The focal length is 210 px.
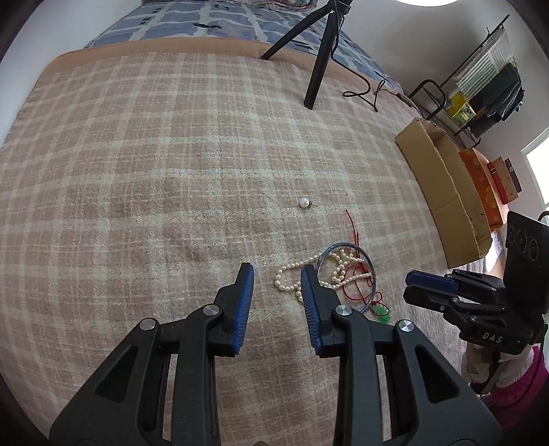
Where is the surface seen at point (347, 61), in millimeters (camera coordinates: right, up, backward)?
(219, 472, -490)

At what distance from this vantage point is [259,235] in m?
0.168

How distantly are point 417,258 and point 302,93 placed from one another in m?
0.285

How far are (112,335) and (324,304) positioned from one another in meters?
0.144

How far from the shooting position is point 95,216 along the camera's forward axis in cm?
12.3

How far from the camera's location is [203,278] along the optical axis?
0.459ft

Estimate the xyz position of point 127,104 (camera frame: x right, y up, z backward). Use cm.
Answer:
(-16.6, 12.7, -17.0)

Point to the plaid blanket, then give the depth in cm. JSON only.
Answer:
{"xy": [137, 172], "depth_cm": 15.0}

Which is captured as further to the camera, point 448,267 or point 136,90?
point 448,267

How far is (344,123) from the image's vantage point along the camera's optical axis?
278 mm

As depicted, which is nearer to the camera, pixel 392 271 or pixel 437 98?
pixel 392 271

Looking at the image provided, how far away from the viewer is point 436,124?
64.21 inches

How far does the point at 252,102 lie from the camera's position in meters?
0.230

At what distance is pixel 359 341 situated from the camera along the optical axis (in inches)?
2.37

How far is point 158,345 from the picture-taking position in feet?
0.181

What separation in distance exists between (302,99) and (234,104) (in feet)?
0.356

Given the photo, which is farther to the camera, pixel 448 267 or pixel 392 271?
pixel 448 267

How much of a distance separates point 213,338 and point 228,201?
0.122 m
